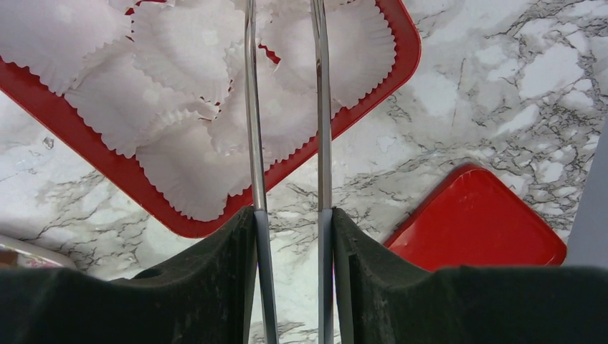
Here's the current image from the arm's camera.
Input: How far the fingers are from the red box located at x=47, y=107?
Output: 14.3 cm
